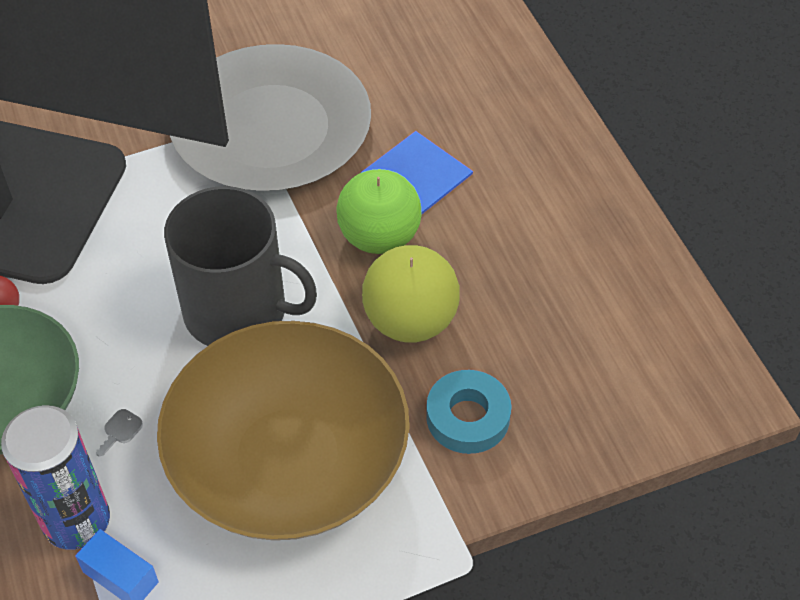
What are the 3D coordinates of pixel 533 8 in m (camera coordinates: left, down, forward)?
(-0.255, -0.556, 2.435)

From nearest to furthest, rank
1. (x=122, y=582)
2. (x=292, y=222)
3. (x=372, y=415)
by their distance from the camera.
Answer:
1. (x=122, y=582)
2. (x=372, y=415)
3. (x=292, y=222)

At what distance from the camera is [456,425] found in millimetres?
1033

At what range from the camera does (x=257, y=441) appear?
3.413 ft

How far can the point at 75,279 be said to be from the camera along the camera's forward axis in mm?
1143

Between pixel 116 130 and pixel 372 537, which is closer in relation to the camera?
pixel 372 537

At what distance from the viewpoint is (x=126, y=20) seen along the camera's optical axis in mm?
957

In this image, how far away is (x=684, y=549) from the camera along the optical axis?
177.5 cm

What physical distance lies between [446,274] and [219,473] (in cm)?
24.7

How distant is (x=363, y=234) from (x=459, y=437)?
8.14 inches

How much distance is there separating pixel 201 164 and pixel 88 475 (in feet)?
1.23

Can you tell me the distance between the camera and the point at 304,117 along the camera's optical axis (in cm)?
125.6

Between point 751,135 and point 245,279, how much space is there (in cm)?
144.8

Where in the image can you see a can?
(56,475)

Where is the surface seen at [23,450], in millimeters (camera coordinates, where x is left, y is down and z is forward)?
(261, 104, 887)

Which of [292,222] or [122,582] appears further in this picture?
[292,222]

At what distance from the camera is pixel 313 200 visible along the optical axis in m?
1.20

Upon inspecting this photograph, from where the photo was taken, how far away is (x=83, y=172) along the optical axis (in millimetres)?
1205
